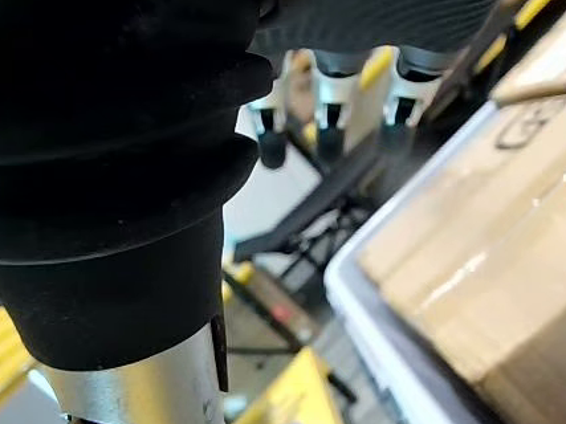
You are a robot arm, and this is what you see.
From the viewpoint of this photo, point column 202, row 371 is 73 mm away.
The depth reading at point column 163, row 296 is 61 mm.
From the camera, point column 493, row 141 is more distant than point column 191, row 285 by 359 mm.
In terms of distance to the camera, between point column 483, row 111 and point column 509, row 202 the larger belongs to point column 483, row 111.
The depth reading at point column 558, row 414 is 186 mm.
